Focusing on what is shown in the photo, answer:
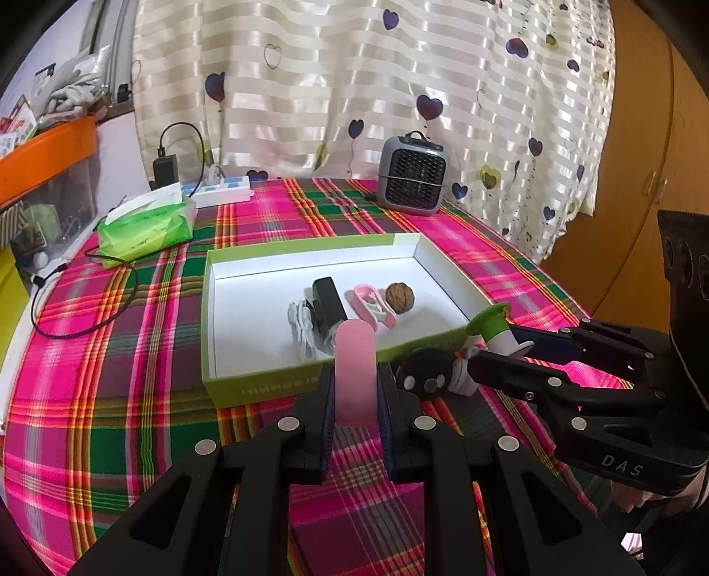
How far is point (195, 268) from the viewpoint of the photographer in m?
0.263

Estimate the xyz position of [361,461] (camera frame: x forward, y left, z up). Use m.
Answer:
(0.150, -0.004, -0.100)

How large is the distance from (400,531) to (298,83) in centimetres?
62.5

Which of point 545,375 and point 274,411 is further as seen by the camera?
point 274,411

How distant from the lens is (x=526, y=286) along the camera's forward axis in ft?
1.126

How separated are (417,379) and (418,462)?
0.394 feet

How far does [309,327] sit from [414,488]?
141 millimetres

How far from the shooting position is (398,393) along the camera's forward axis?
0.095 meters

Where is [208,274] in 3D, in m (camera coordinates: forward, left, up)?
(0.223, 0.132, 0.024)

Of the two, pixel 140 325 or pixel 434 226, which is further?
pixel 434 226

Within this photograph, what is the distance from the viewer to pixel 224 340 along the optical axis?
7.95 inches

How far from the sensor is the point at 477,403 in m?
0.192

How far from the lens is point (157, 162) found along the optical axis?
32.2cm

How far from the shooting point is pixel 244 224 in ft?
1.158

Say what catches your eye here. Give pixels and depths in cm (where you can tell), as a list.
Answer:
- grey mini heater (414,175): 41.4 cm
- black cable (84,333)
- green tissue pack (149,226): 26.2 cm
- white power strip (222,191): 38.9 cm
- walnut (400,298): 24.2 cm

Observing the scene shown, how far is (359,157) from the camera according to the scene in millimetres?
546

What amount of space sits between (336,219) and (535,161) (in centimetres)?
78.6

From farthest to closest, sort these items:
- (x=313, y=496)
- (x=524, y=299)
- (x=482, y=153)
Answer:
(x=482, y=153) > (x=524, y=299) > (x=313, y=496)
